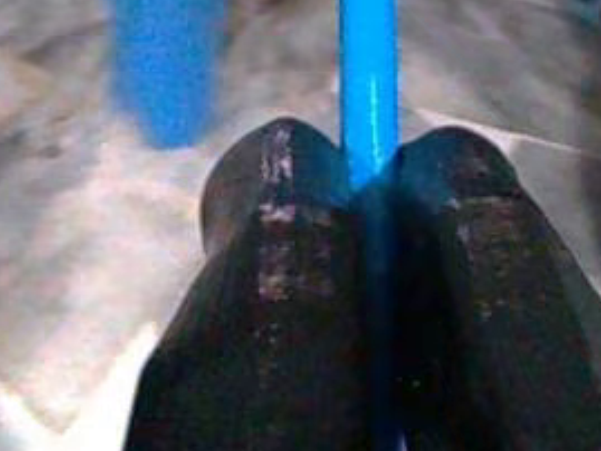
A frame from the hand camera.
Question: depth of the spot at pixel (x=25, y=12) relative to the spot at pixel (x=273, y=235), how much more
[cm]
Answer: About 110.1cm

Question: What's the distance to the spot at pixel (x=3, y=72) from the camera position? [cm]
Answer: About 110.0cm

Question: which is nearer, the spot at pixel (x=282, y=204) or the spot at pixel (x=347, y=108)
Answer: The spot at pixel (x=282, y=204)

Question: Check whether the distance from the camera to the spot at pixel (x=273, y=186) exceeds 20cm. Write 1 for yes and 0 for no.
Answer: 0

Question: how far away is the spot at pixel (x=86, y=329) from the camera in this shot
[cm]
Answer: About 90.7cm

